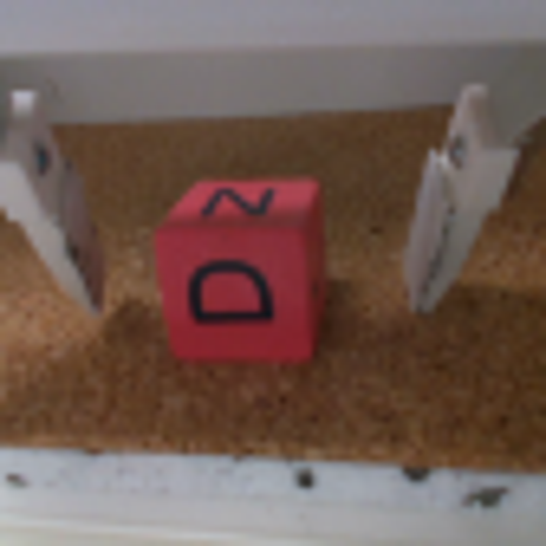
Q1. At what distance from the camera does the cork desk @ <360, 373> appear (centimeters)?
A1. 15.8

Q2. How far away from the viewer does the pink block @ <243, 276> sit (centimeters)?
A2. 15.6

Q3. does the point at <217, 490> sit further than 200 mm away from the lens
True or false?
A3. False

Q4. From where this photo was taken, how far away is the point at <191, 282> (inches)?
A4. 6.2

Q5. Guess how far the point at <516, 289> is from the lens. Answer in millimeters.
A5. 188

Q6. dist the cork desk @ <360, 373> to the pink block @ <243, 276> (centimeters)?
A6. 3.5

